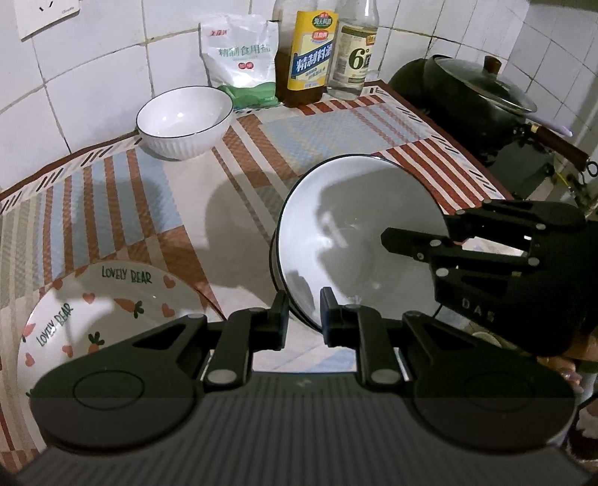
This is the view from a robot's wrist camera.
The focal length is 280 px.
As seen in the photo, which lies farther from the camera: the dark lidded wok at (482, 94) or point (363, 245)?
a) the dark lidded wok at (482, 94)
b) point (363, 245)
a) the dark lidded wok at (482, 94)
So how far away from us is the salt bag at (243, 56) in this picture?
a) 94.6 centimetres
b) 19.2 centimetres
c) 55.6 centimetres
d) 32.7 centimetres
d) 32.7 centimetres
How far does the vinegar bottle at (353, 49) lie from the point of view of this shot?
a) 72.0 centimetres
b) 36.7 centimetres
b) 36.7 centimetres
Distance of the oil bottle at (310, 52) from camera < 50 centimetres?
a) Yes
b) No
a) Yes
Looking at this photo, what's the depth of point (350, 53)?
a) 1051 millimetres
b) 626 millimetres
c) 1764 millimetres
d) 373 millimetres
d) 373 millimetres
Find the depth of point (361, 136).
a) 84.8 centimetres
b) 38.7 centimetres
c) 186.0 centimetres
b) 38.7 centimetres
